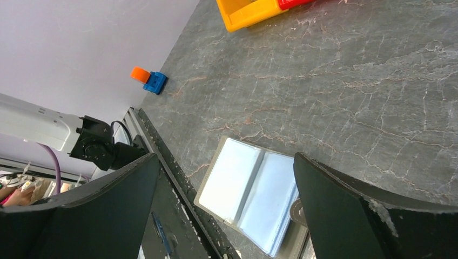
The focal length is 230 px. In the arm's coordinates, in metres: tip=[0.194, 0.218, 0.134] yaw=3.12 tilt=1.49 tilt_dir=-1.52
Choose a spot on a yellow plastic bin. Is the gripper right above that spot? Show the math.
Yellow plastic bin: pixel (243, 13)
Going straight down, the gripper lands at: (316, 199)
Offset right in the image ≈ -0.035 m
Offset up in the image ≈ 0.304 m
Image right, in the arm's axes = (cos(yaw), sin(yaw)) = (cos(3.12), sin(3.12)) = (-1.000, 0.022)
Image up, in the arm's axes = (-sin(yaw), cos(yaw)) = (-0.022, -1.000)
Move = offset right × image right + offset up × image up = -0.035 × (-1.000, 0.022) + 0.304 × (-0.022, -1.000) = (0.028, -0.305) m
Goal = tip + move = (0.194, 0.218) + (0.028, -0.305) = (0.222, -0.087) m
Length of the move = √(0.028² + (-0.305)²) = 0.306 m
Lined up (within 0.02 m)? 0.306 ≥ 0.02, so no
